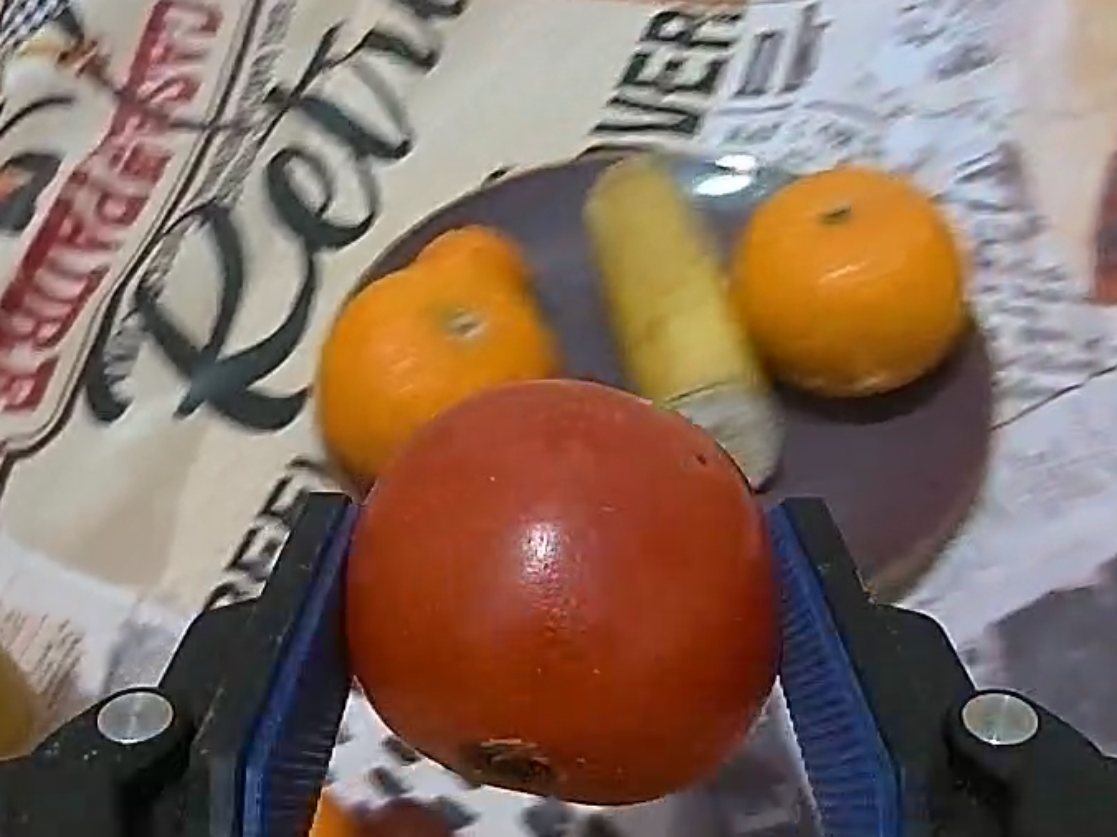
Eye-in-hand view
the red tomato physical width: 1.8 inches
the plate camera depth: 9.7 inches
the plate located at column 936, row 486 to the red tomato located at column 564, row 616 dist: 7.3 inches
